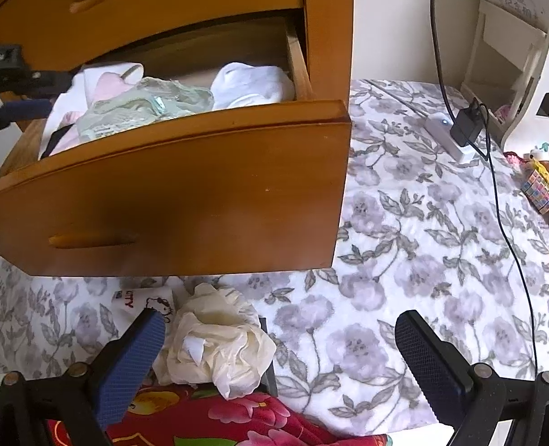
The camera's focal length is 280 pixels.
For this image, determine the depth of the grey floral bedspread at <431, 250>. (Unit: meters)
0.35 m

For this image, determine the depth of the spot at <133, 355>. (Unit: meters)
0.08 m

For this image, determine the depth of the spot at <128, 297>. (Unit: meters)
0.29 m

For this image, determine the depth of the spot at <220, 46>. (Unit: meters)
0.33 m

For this image, determine the depth of the spot at <58, 336>. (Unit: meters)
0.33 m

For this image, determine the depth of the spot at <370, 24>. (Unit: meters)
0.48 m

Looking at this photo, is the spot at <336, 229> farther from the camera than the spot at <232, 146>? Reply YES or NO.
YES

